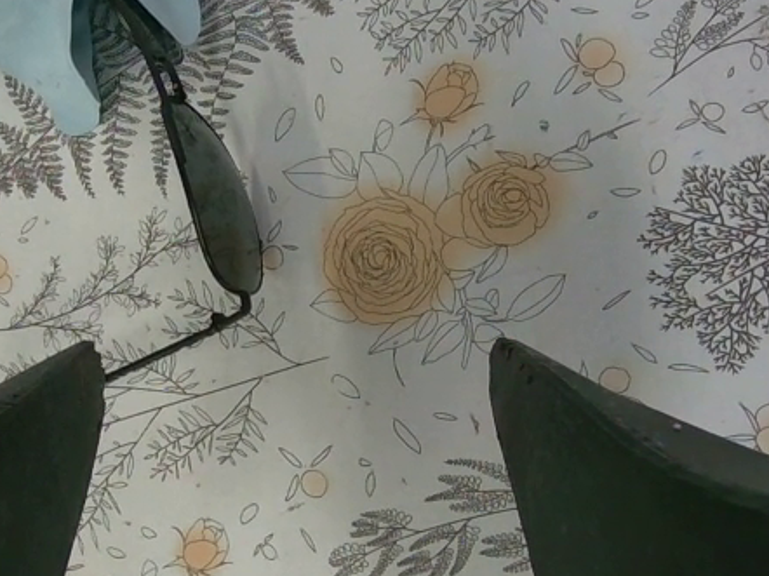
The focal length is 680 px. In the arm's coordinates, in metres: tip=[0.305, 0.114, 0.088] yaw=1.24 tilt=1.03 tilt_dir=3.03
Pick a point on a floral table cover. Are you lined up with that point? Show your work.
Floral table cover: at (524, 93)
Spot straight below the gripper: (375, 359)
Gap right in the picture ≈ 0.050 m
Gap up in the picture ≈ 0.082 m
Picture right, in the arm's axes = (cos(yaw), sin(yaw)) = (cos(1.24), sin(1.24)) = (0.325, 0.946)
Picture up, in the arm's axes = (-sin(yaw), cos(yaw)) = (-0.946, 0.325)
Move = gap right × picture right + gap up × picture up = 0.050 × (0.325, 0.946) + 0.082 × (-0.946, 0.325) = (-0.061, 0.074) m
Target = tip + move = (0.305, 0.114) + (-0.061, 0.074) = (0.244, 0.188) m
Distance to move = √((-0.061)² + 0.074²) = 0.096 m
Lined up (within 0.02 m)? 0.096 ≥ 0.02, so no
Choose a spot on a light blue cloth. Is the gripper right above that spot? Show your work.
Light blue cloth: at (13, 13)
Spot straight below the gripper: (375, 359)
Gap right in the picture ≈ -0.118 m
Gap up in the picture ≈ 0.122 m
Picture right, in the arm's axes = (cos(yaw), sin(yaw)) = (cos(1.24), sin(1.24)) = (0.325, 0.946)
Picture up, in the arm's axes = (-sin(yaw), cos(yaw)) = (-0.946, 0.325)
Move = gap right × picture right + gap up × picture up = -0.118 × (0.325, 0.946) + 0.122 × (-0.946, 0.325) = (-0.154, -0.072) m
Target = tip + move = (0.305, 0.114) + (-0.154, -0.072) = (0.151, 0.042) m
Distance to move = √((-0.154)² + (-0.072)²) = 0.170 m
Lined up (within 0.02 m)? 0.170 ≥ 0.02, so no
